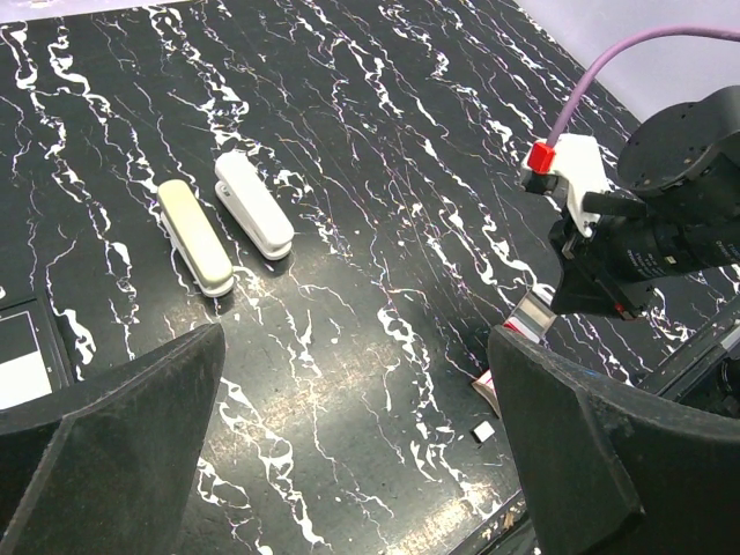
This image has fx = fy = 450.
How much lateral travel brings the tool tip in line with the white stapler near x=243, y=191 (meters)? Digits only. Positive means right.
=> -0.108
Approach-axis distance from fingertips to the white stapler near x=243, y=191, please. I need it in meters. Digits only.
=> 0.249
